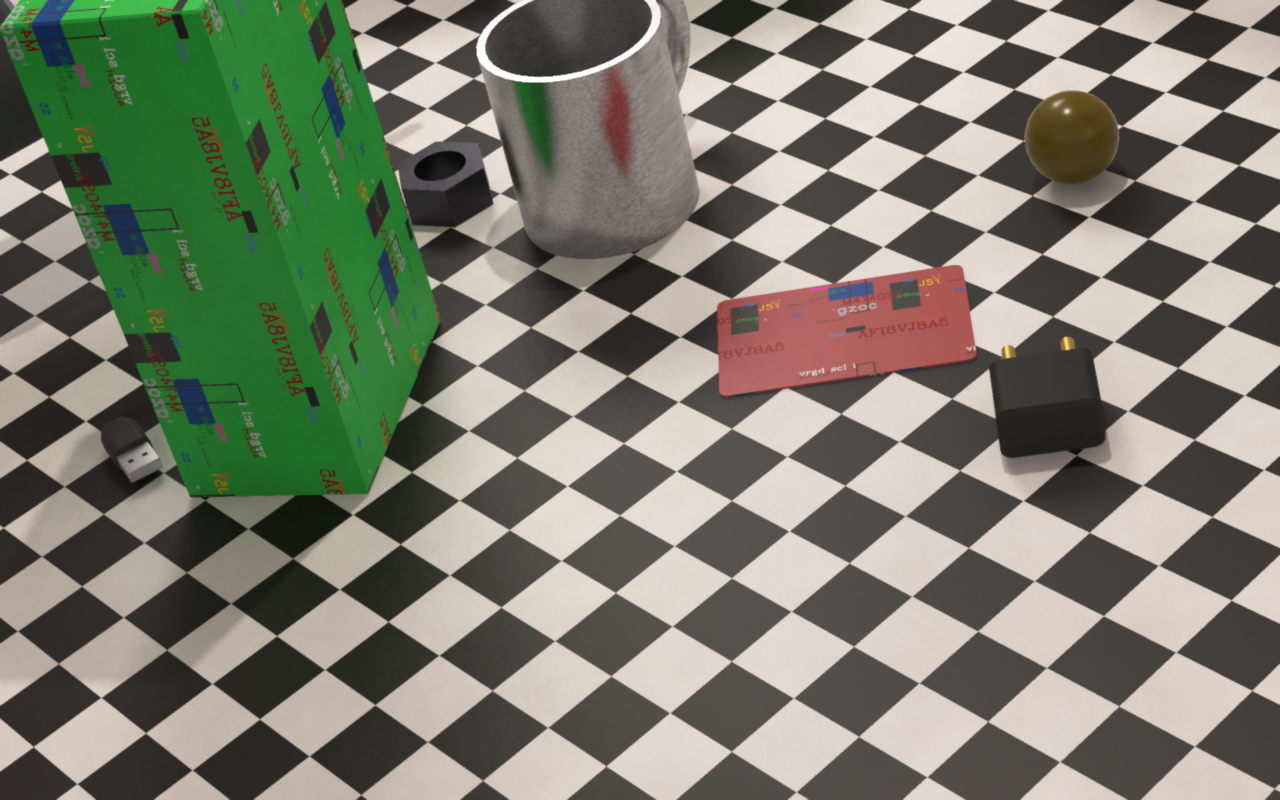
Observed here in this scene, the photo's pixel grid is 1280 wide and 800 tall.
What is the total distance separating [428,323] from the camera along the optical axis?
883mm

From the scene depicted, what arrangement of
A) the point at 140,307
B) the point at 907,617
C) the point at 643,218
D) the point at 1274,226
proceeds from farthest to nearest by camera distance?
the point at 643,218 > the point at 1274,226 > the point at 140,307 > the point at 907,617

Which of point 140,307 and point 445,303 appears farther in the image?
point 445,303

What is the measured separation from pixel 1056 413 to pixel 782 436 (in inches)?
3.66

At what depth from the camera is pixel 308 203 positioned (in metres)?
0.78

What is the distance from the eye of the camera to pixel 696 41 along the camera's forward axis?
101.5 centimetres

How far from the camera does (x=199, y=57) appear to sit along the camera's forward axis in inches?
28.46

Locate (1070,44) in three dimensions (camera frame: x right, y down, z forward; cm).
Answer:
(16.6, -13.7, 95.7)

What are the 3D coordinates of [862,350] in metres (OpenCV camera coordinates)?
(0.074, -0.017, 0.831)

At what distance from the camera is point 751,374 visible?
83.3 centimetres

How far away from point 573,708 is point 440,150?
0.30m

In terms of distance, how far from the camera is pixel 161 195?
2.491 ft

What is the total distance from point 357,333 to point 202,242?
2.81 inches

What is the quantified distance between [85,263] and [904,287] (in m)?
0.33

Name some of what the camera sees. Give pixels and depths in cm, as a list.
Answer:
- plug (130, 448): 85.9 cm
- ball (1071, 137): 86.1 cm

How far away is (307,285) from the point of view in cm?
78.1

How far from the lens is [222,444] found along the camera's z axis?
823mm

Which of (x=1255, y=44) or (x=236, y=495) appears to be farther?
(x=1255, y=44)
